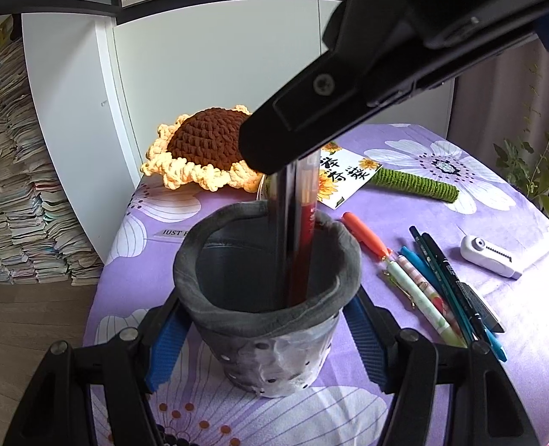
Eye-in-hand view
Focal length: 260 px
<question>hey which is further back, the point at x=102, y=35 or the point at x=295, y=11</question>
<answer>the point at x=295, y=11</answer>
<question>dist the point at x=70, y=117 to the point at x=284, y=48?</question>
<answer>22.3 inches</answer>
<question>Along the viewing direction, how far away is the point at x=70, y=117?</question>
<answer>18.1 inches</answer>
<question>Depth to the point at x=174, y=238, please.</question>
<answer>10.1 inches</answer>
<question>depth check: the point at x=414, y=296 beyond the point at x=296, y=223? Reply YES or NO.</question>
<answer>YES</answer>
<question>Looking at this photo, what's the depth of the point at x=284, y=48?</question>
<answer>21.6 inches</answer>
